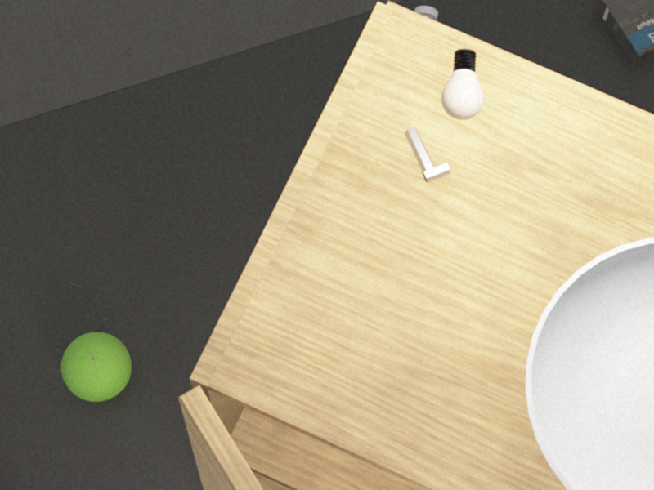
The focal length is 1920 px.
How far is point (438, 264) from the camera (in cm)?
114.0
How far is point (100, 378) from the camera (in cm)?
170.6
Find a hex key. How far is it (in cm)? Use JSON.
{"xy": [425, 158], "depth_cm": 115.2}
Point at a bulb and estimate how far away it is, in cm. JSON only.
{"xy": [463, 87], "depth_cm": 114.6}
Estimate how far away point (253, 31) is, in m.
2.892
